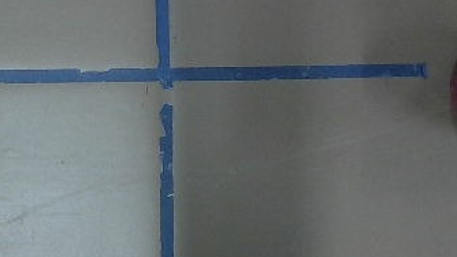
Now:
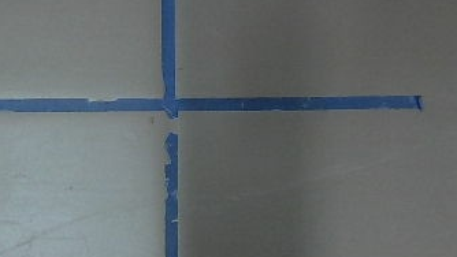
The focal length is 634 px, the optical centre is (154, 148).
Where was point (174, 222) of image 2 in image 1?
[170, 196]
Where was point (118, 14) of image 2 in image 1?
out of view
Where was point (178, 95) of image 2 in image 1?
[173, 64]
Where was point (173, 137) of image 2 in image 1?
[167, 108]
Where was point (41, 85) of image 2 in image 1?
[31, 55]
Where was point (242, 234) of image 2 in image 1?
[240, 209]
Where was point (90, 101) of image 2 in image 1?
[82, 72]
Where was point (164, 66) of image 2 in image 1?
[158, 34]
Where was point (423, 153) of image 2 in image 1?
[427, 124]
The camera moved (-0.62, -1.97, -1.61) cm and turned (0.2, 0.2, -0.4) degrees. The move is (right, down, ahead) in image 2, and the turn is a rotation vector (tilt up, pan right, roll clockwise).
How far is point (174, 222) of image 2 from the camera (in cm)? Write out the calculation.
Same point in image 1: (170, 196)
Lens distortion: small
Without the rotation = (170, 196) rotated by (-0.2, -0.2, 0.4) degrees = (167, 198)
Shift in y = 198 - 222 = -24 px
Pixels from centre = 198 - 148 = 50 px
Depth = (focal length * move down - pixels from centre * move ahead) / shift = (634 * (-1.97) - 50 * (-1.61)) / (-24) = (-1248.98 - (-80.5)) / (-24) = -1168.48 / (-24) = 48.7 cm
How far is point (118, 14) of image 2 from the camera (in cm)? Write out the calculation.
Same point in image 1: out of view, so can't triangulate
Depth ≈ 47.8 cm
